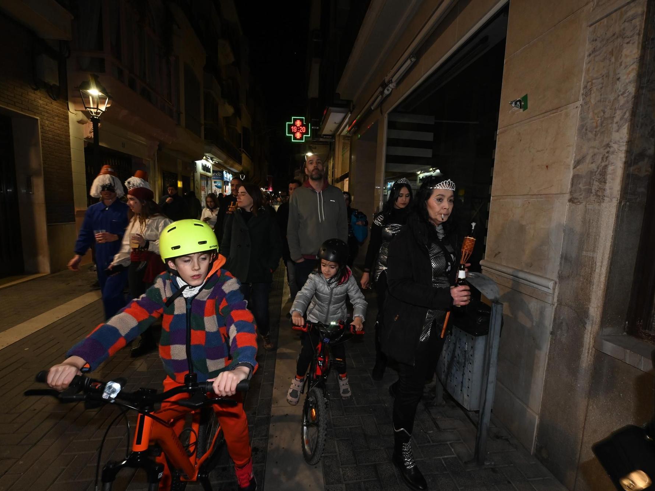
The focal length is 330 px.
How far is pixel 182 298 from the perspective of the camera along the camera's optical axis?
6.62ft

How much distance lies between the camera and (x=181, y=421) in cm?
223

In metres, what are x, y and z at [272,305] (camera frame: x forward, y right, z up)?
(6.58, -1.08, -1.19)

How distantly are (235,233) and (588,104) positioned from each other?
3.71m

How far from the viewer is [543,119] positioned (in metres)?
2.65

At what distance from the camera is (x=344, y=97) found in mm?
12131

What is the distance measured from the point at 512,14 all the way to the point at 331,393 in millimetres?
4236

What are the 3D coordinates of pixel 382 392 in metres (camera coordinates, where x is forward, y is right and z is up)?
(3.66, 0.61, -1.63)

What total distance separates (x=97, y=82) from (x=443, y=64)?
8.09 metres

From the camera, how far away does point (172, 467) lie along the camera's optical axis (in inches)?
77.0

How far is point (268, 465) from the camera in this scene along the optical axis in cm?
264

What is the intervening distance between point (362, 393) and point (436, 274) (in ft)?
6.29

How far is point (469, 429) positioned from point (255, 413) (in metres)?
2.06

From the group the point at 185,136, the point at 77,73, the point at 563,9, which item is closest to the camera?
the point at 563,9

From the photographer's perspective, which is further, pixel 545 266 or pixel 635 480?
pixel 545 266

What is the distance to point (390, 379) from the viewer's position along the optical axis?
12.9ft

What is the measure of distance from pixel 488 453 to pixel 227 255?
358cm

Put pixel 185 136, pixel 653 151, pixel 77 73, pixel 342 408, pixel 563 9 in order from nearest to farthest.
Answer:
pixel 653 151 < pixel 563 9 < pixel 342 408 < pixel 77 73 < pixel 185 136

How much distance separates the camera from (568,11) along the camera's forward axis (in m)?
2.43

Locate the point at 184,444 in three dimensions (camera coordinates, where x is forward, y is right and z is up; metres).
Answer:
(2.47, -1.06, -1.48)

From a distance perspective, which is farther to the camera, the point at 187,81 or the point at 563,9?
the point at 187,81

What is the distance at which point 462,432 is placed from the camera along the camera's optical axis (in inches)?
119

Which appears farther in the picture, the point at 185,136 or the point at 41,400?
the point at 185,136
